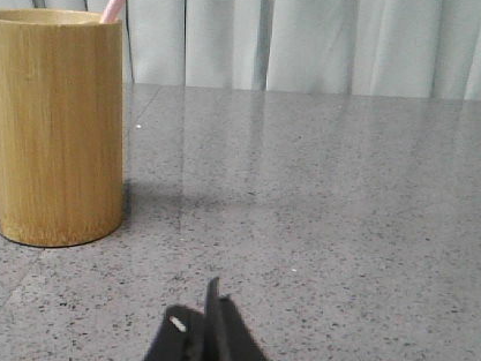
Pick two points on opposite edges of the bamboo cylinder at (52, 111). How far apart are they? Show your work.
Actual span ≈ 15.0 cm
Opposite edges: (47, 10), (59, 246)
Span in the image = √((59 - 47)² + (246 - 10)²) = 236 px
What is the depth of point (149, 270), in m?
0.322
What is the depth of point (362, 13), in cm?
70.1
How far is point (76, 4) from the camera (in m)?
0.741
